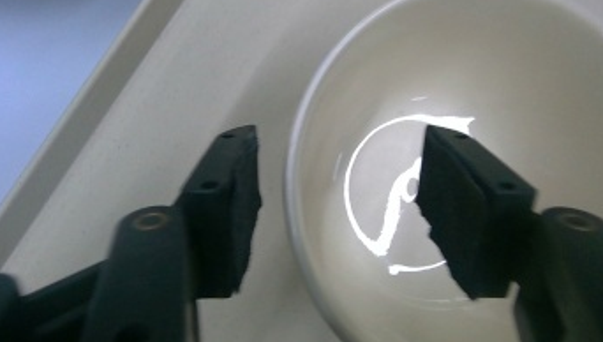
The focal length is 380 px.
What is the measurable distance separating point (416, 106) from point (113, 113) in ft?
0.419

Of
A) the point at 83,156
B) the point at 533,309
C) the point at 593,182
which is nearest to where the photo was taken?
the point at 533,309

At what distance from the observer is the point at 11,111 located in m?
0.156

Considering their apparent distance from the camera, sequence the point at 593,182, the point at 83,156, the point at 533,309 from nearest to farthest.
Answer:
the point at 533,309 → the point at 593,182 → the point at 83,156

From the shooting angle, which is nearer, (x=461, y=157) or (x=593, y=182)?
(x=461, y=157)

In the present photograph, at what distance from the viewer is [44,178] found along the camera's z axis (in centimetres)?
14.7

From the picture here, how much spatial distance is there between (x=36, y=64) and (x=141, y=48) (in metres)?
0.044

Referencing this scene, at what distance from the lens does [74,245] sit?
0.153 metres

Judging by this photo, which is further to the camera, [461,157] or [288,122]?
[288,122]

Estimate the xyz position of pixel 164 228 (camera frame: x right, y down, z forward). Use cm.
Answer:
(-2.6, 1.1, 7.4)

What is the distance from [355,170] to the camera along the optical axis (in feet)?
0.542

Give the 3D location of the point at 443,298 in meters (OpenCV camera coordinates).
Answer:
(0.061, 0.055, 0.161)

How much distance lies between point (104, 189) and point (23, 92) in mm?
51

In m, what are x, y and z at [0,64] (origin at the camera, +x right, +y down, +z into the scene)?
(-0.120, -0.043, 0.157)

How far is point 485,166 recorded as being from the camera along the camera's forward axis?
84mm

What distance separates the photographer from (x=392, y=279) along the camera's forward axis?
0.164 m

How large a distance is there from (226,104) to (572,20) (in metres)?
0.126

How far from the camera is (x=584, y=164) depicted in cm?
13.7

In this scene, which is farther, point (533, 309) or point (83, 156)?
point (83, 156)

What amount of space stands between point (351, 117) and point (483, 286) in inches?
3.65

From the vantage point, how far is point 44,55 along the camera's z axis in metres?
0.159

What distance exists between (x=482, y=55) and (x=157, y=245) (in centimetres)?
13.0

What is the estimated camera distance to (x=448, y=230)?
9.4 centimetres
